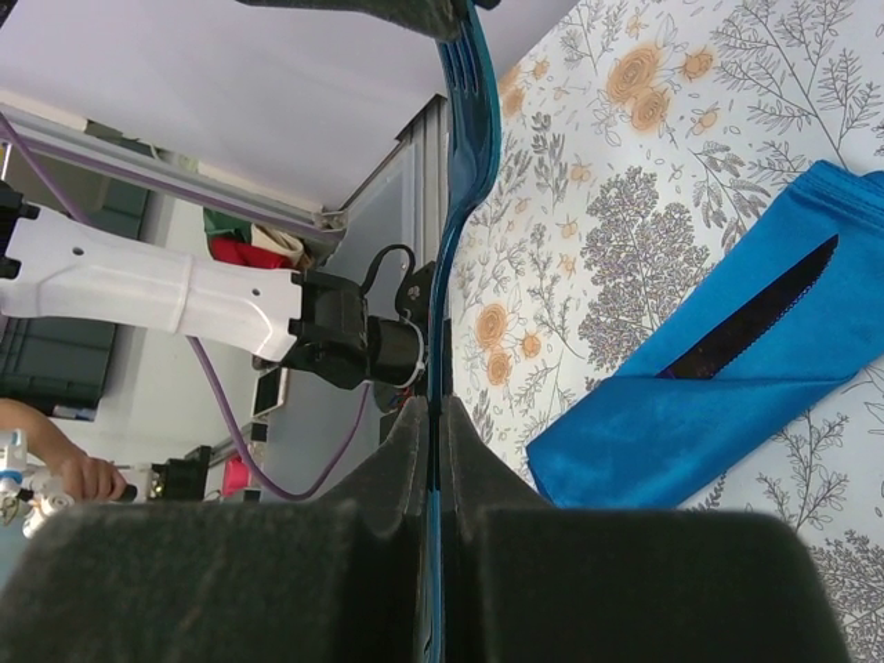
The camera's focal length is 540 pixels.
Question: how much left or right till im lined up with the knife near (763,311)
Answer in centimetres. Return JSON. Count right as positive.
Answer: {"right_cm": 16.5}

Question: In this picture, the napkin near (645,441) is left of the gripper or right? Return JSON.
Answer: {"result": "right"}

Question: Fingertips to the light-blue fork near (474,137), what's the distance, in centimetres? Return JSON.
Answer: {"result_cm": 7.7}

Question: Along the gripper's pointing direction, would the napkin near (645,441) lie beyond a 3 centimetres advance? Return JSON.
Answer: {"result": true}

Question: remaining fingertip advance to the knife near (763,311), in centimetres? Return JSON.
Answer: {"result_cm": 10.7}

